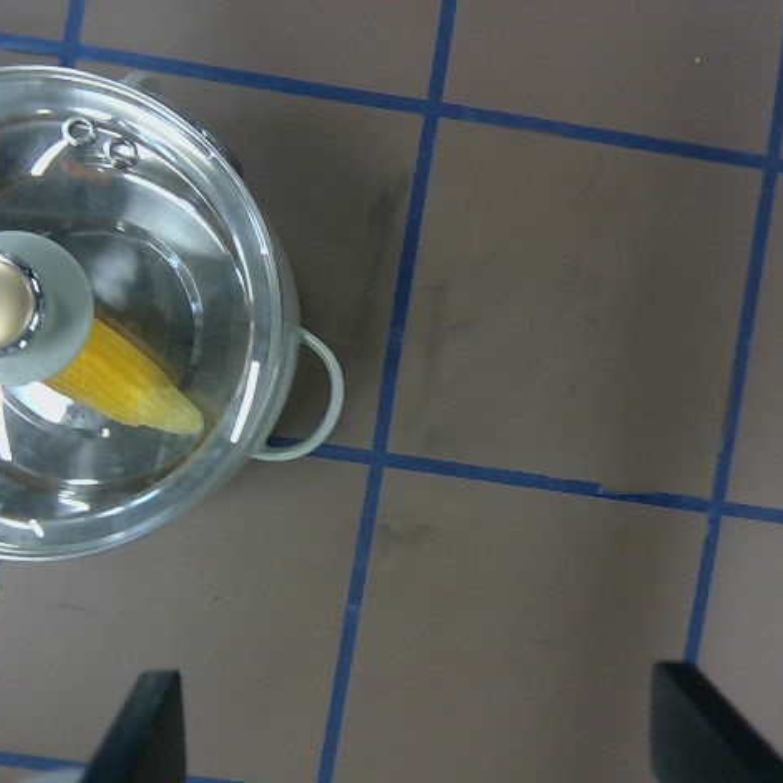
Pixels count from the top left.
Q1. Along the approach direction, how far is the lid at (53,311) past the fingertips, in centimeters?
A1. About 17.7 centimeters, forward only.

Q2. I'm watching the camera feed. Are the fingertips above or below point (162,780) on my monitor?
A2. The fingertips appear above point (162,780) in the image.

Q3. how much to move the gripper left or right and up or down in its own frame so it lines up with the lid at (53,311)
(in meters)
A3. To line the gripper up with the lid at (53,311) in its own frame, it should move 0.141 meters left and 0.080 meters up.

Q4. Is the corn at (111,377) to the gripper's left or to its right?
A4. I'm going with left.

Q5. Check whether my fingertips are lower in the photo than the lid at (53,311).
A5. Yep.

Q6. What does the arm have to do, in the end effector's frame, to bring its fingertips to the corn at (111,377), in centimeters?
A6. In the gripper's own frame, the offset from the fingertips to the corn at (111,377) is 14.4 centimeters left, 4.6 centimeters up and 26.2 centimeters forward.

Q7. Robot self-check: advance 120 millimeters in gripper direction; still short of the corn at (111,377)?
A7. yep

